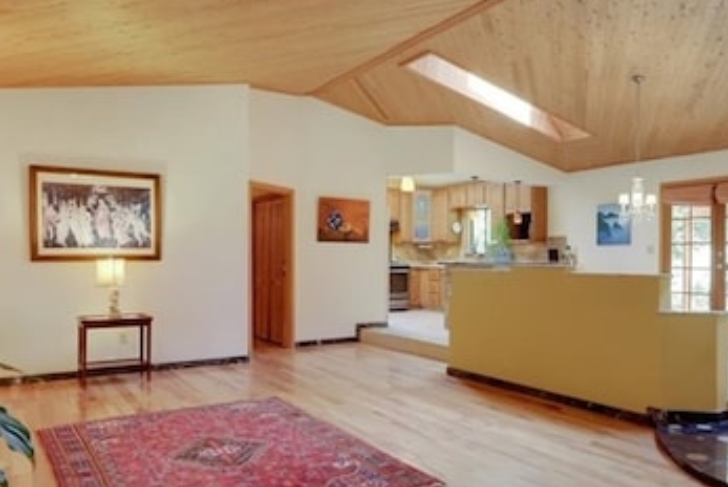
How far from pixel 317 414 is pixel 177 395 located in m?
1.41

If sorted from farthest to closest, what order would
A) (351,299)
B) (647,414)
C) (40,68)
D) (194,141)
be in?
(351,299)
(194,141)
(40,68)
(647,414)

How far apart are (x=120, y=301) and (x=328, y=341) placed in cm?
252

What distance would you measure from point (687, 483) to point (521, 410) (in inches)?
65.6

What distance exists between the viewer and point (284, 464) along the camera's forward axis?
136 inches

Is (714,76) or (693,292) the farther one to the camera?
(693,292)

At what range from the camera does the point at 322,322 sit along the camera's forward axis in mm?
7877

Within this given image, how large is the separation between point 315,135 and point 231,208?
5.41ft

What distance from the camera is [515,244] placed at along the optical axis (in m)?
9.45

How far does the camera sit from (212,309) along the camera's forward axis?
22.1 ft

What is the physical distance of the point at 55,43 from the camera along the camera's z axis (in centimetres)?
508

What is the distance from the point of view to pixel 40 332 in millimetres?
6144

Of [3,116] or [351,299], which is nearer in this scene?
[3,116]

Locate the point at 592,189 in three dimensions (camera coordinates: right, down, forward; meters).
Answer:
(3.35, -0.78, 8.48)

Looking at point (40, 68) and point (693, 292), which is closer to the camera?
point (40, 68)

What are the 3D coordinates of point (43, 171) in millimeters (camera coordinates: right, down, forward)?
(-2829, -640, 6152)

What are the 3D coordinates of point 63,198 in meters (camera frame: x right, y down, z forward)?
(-2.69, -0.40, 6.23)

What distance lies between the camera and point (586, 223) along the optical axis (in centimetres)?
856

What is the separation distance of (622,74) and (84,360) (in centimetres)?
573

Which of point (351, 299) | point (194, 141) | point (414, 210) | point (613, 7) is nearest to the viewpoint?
point (613, 7)

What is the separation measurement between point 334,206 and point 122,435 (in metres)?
4.27

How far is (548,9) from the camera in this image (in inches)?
197

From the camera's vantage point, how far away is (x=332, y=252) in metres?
7.95
